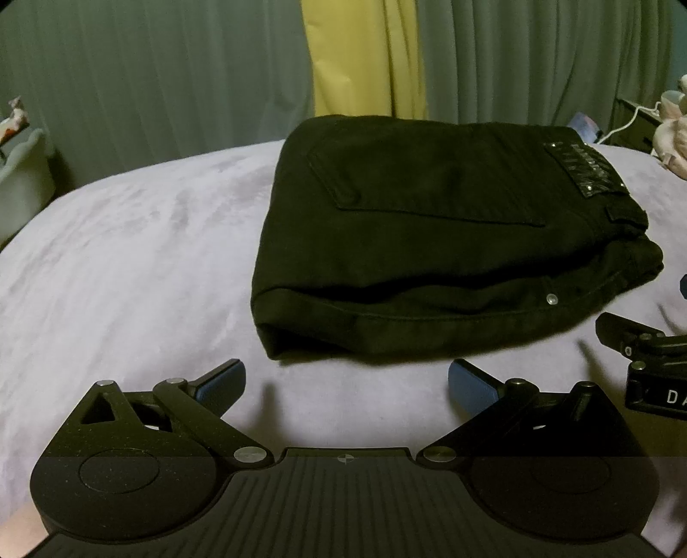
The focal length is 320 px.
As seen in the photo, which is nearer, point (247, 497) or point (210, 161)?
point (247, 497)

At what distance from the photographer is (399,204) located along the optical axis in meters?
0.19

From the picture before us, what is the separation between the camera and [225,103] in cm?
93.7

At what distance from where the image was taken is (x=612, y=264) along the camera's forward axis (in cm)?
16.7

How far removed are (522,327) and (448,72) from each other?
1.02 meters

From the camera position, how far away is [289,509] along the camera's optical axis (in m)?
0.05

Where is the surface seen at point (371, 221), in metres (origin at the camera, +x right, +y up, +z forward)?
(0.016, 0.037, 0.185)

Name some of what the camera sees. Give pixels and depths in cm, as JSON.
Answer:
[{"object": "lilac bed cover", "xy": [129, 258], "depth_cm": 27.8}, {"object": "yellow curtain", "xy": [365, 56], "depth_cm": 77.0}]

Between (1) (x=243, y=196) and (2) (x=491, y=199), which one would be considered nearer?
(2) (x=491, y=199)

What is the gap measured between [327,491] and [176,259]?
27.1 centimetres

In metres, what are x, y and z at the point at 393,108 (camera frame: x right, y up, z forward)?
(0.164, 0.578, 0.931)

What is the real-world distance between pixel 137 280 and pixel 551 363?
13.39 inches

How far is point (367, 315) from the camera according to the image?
6.71 inches

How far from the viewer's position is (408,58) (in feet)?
2.71

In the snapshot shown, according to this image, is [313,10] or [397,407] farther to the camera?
[313,10]

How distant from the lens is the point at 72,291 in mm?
254

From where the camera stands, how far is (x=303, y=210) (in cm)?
19.4

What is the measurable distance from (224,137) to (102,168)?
72.0 centimetres
